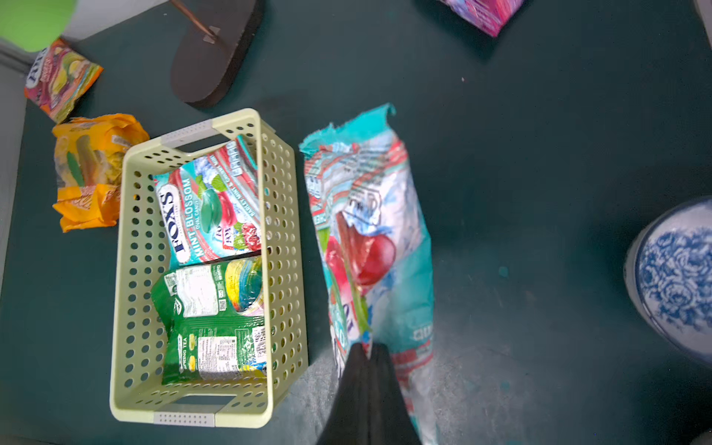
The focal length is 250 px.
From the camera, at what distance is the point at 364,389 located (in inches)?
2.73

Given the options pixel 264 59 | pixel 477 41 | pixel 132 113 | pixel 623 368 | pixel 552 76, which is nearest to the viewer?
pixel 623 368

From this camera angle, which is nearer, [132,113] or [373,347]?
[373,347]

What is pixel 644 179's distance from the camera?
240 millimetres

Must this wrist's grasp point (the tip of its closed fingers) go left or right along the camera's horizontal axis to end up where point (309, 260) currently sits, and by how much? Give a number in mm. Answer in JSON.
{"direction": "left", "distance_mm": 71}

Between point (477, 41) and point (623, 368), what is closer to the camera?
point (623, 368)

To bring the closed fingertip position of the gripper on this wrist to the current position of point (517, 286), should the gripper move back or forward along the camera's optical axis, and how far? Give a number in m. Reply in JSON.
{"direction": "forward", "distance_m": 0.161}

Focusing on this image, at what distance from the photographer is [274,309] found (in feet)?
0.824

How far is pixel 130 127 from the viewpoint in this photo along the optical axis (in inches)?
16.23

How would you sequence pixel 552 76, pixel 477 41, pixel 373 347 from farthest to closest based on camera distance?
pixel 477 41 > pixel 552 76 > pixel 373 347

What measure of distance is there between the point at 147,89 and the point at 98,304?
36.9 cm

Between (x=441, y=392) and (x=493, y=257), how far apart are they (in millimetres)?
142

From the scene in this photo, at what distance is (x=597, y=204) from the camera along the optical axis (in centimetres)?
24.8

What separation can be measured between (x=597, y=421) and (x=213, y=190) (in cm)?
45.9

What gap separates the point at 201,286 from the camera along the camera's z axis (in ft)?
1.011

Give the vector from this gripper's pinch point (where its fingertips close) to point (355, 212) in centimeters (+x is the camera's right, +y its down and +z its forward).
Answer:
(-0.3, -5.2, -1.4)

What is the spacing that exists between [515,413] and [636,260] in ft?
0.545

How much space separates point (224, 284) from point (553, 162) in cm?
39.1

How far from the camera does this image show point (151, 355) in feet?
1.030

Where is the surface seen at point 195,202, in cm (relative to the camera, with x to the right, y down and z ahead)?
(-21.9, -1.7, 32.3)

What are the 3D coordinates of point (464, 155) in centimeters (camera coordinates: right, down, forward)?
(11.6, -6.6, 29.0)

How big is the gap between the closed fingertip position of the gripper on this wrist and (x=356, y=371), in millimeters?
21

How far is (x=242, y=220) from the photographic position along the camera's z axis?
0.301 metres

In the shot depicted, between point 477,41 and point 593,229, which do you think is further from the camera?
point 477,41

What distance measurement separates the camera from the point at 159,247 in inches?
13.73

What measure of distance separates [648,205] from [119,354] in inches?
22.62

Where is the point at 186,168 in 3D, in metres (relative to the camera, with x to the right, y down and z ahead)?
(-0.235, -0.060, 0.329)
